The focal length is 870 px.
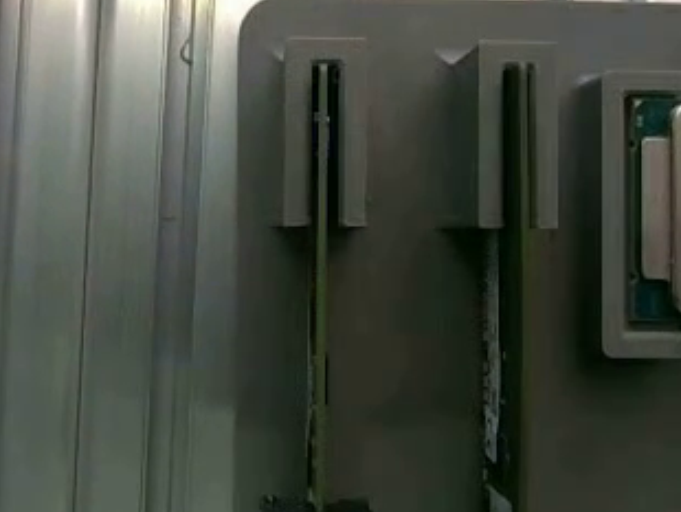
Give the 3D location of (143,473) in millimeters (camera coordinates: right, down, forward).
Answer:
(-43, 47, 187)

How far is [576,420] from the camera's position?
0.19 meters

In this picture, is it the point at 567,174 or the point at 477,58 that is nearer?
the point at 477,58

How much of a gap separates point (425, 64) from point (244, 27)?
3.9 cm

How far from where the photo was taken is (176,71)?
18.6 cm

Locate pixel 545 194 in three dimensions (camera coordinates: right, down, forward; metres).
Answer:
(0.038, -0.012, 0.164)

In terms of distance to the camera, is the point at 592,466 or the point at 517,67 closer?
the point at 517,67

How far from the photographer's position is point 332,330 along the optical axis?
0.601 ft

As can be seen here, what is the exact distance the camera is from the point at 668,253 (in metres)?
0.18

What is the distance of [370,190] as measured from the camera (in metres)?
0.18

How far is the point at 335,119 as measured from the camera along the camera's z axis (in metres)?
0.16

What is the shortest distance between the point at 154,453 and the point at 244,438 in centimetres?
2.1

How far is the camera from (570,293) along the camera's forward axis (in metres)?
0.19

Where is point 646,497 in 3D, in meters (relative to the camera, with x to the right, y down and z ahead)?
(0.065, 0.051, 0.192)

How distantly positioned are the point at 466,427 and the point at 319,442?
38mm

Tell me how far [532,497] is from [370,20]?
0.11 m

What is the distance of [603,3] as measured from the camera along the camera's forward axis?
19.0cm

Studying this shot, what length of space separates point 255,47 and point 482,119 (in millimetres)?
52

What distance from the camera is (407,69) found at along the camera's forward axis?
0.18 meters

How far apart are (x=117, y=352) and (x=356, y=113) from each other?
2.92 inches
